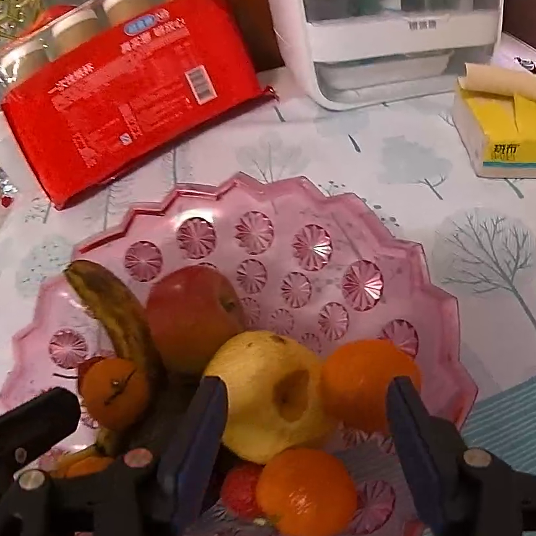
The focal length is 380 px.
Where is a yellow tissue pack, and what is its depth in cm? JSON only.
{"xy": [519, 138], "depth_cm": 27.1}
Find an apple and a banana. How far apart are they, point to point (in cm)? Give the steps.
Apple: at (193, 308), depth ≈ 20.2 cm
Banana: at (110, 302), depth ≈ 21.9 cm
Difference across the image ≈ 6.2 cm
Depth difference = 21.9 − 20.2 = 1.7 cm
Total distance = √(difference across the image² + depth difference²) = √(6.2² + 1.7²) = 6.4 cm
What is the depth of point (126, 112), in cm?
34.0
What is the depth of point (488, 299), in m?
0.247
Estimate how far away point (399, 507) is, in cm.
14.0
